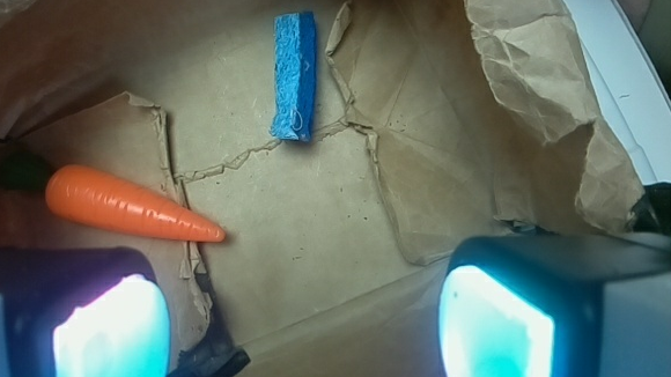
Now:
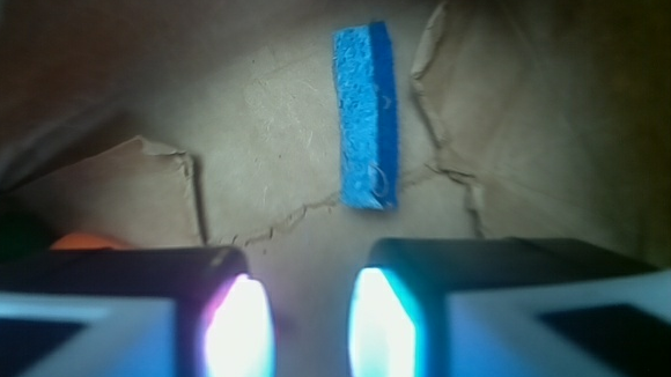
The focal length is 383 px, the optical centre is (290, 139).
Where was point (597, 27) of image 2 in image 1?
[459, 21]
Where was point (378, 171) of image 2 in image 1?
[297, 113]
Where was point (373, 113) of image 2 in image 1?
[297, 74]
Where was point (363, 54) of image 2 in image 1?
[294, 33]
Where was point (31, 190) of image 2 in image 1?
[37, 136]
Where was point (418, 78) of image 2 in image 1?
[330, 55]
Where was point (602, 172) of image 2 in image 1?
[467, 128]
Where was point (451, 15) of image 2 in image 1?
[357, 11]
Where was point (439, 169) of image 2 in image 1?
[346, 123]
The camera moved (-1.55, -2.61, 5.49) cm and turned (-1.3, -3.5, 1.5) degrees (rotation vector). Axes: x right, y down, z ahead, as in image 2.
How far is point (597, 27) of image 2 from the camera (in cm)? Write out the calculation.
In image 1: (459, 21)
Lens distortion: too large to triangulate
Depth ≈ 13.0 cm
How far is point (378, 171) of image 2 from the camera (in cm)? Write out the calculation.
In image 1: (297, 113)
Lens distortion: small
Without the rotation = (297, 113) rotated by (1.3, 3.5, -1.5) degrees = (320, 104)
Parallax in y = 104 − 171 = -67 px
Pixels from centre = 104 − 139 = -35 px
Depth = (focal length × move down − pixels from centre × move ahead) ÷ parallax = (383 × (-2.61) − (-35) × 5.49) ÷ (-67) = (-999.63 − (-192.15)) ÷ (-67) = -807.48 ÷ (-67) = 12.1 cm
